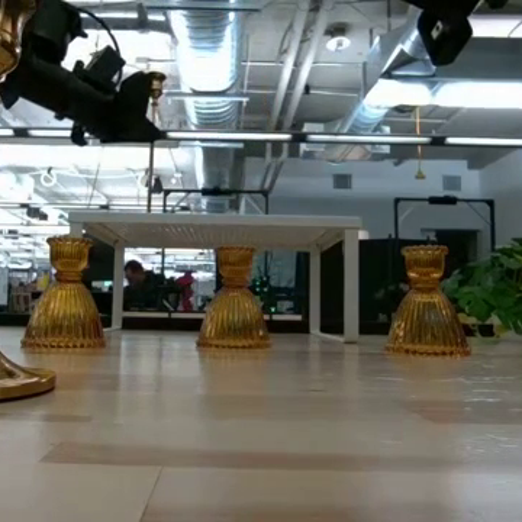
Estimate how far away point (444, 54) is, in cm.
46.2
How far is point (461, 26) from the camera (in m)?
0.453
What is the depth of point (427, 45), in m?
0.483
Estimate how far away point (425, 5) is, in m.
0.414
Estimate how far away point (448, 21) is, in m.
0.425
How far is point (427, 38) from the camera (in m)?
0.482
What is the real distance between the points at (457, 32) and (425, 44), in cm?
3.2
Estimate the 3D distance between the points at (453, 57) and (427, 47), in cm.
3.0
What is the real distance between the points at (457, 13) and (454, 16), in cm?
0.3
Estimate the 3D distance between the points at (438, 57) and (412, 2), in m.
0.077
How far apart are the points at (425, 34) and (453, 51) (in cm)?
4.1
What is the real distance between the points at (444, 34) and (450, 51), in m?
0.027
